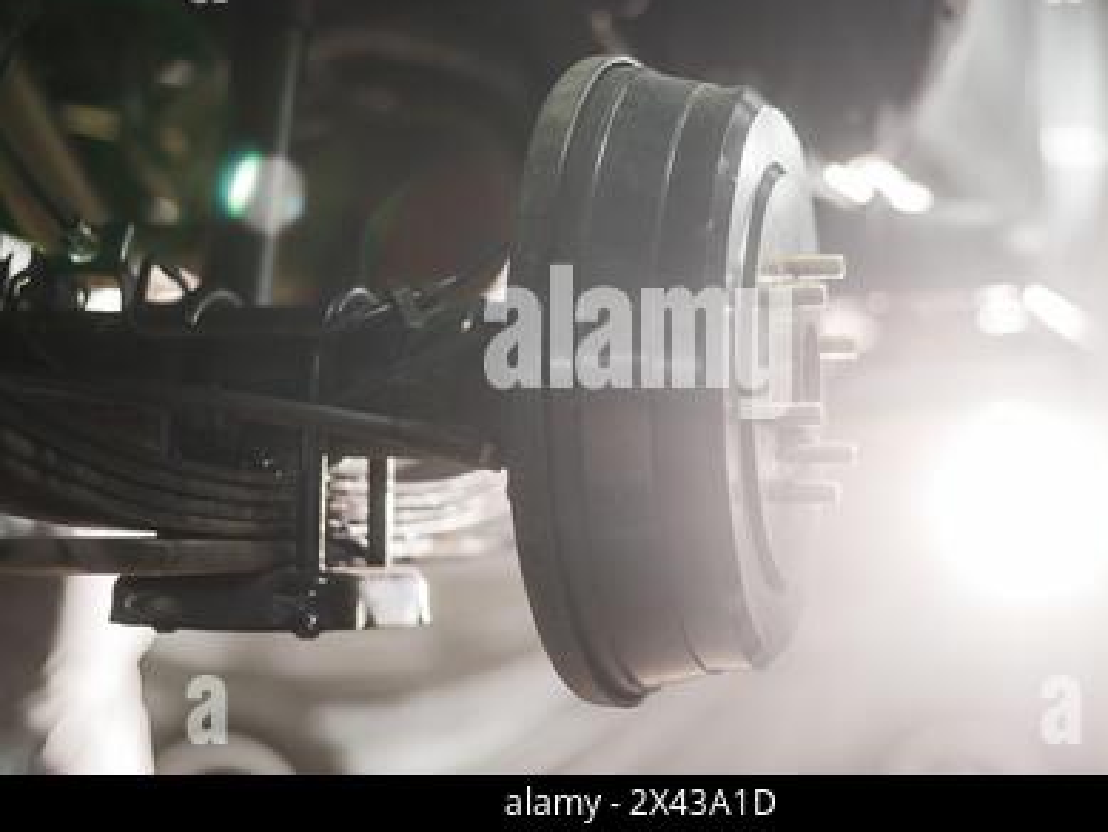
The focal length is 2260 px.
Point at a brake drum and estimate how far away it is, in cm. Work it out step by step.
Location: (665, 463)
Opposite edges: (659, 685), (670, 81)
Size in the image = √((670 - 659)² + (685 - 81)²) = 604 px
True size ≈ 31.0 cm
Depth = focal length · true size / size in the image = 2260 · 31.0 / 604 = 116.0 cm
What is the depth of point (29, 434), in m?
1.152
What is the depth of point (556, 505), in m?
1.125
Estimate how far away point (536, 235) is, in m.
1.127
